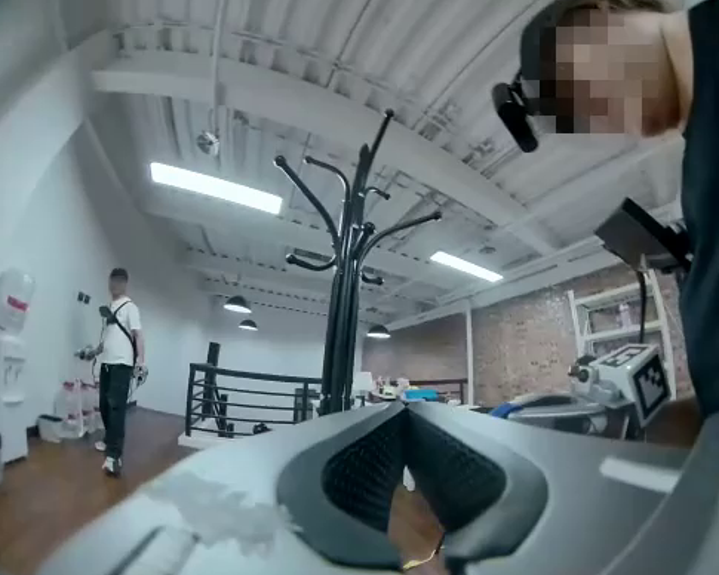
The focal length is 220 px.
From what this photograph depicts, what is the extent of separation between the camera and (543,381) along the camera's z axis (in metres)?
2.46

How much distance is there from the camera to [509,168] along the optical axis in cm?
172.3

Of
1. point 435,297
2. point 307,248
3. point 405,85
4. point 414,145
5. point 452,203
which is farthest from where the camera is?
point 435,297

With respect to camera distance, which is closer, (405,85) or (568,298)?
(405,85)

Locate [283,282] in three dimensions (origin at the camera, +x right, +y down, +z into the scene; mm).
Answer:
(-1592, -108, 4704)

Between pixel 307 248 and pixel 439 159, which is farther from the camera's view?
pixel 307 248

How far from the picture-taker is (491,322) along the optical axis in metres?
3.58

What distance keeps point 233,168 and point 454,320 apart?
176.10 inches

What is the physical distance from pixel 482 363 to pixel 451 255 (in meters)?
2.44

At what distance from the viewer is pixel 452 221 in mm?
2651

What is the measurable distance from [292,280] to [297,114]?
12.271 feet

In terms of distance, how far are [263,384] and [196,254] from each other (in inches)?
145.57

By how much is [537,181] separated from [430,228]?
1.45 metres

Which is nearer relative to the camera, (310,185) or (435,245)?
(310,185)

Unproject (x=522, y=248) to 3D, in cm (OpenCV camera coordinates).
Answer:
(251.4, -62.9, 290.0)

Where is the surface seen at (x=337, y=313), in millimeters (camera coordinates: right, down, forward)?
(-42, 49, 424)

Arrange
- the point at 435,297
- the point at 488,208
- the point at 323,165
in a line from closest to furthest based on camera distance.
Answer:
the point at 323,165 < the point at 488,208 < the point at 435,297

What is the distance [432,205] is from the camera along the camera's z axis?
2436 mm

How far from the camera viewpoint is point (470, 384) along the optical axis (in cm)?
359.3

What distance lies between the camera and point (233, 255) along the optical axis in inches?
168.17

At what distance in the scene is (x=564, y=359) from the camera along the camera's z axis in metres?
2.25

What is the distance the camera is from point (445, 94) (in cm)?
125.7

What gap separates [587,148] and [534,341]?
271.7 cm
